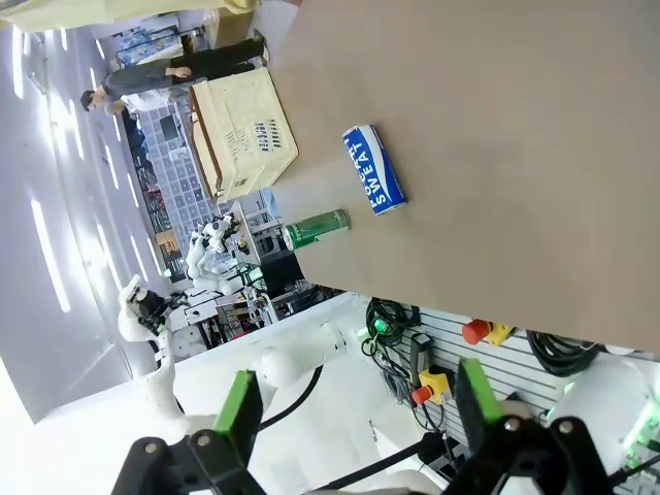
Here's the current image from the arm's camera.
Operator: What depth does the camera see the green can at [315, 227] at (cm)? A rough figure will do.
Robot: 72 centimetres
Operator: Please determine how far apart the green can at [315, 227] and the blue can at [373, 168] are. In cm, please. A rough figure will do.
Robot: 24 centimetres
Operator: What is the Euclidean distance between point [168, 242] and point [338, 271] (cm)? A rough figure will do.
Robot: 420 centimetres
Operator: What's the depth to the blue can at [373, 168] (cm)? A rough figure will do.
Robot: 51 centimetres
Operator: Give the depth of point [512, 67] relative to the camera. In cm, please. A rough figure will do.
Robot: 29 centimetres
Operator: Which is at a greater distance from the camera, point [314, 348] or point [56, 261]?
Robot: Point [56, 261]
